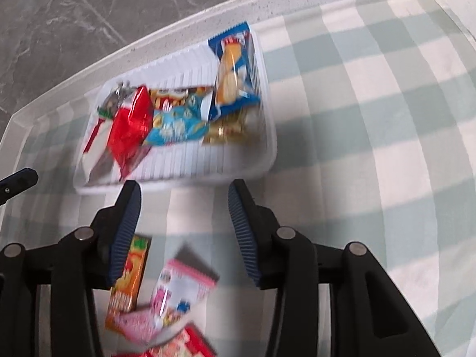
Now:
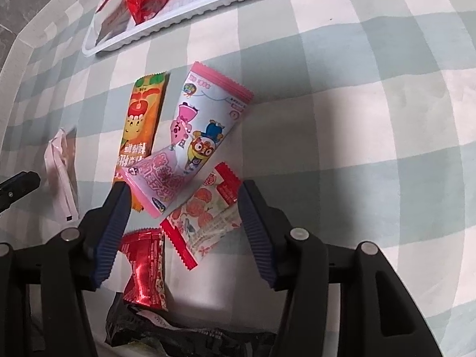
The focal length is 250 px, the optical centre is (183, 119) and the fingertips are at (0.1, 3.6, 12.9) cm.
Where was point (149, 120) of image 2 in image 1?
[134, 280]
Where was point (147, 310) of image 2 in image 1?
out of view
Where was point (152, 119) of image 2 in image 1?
[136, 280]
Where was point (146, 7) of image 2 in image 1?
[130, 157]
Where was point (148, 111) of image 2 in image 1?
[133, 272]
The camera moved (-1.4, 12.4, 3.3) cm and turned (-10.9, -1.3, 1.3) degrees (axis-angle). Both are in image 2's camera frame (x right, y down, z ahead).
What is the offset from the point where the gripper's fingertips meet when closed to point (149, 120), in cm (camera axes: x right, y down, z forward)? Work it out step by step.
Same point in image 1: (134, 280)
Lens distortion: too large to triangulate
Estimated depth ≈ 21.6 cm
Right of the camera = (x − centre x) × depth / focal length = (149 − 183) × 21.6 / 250 = -2.9 cm
Down from the camera = (y − centre y) × depth / focal length = (120 − 119) × 21.6 / 250 = 0.1 cm
From the fingertips = (right, down, depth) − fingertips = (-2.9, 0.1, 21.6) − (0.1, 3.6, 12.9) = (-3.0, -3.5, 8.7) cm
If I closed now, would that point be between the fingertips? no
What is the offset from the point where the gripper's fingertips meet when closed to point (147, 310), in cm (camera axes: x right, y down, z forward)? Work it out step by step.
Same point in image 1: out of view, so can't triangulate
Estimated depth ≈ 14.7 cm
Right of the camera ≈ -2.7 cm
Down from the camera ≈ 14.4 cm
From the fingertips = (right, down, depth) − fingertips = (-2.7, 14.4, 14.7) − (0.1, 3.6, 12.9) = (-2.8, 10.8, 1.8) cm
If I closed now, would that point be between the fingertips? no
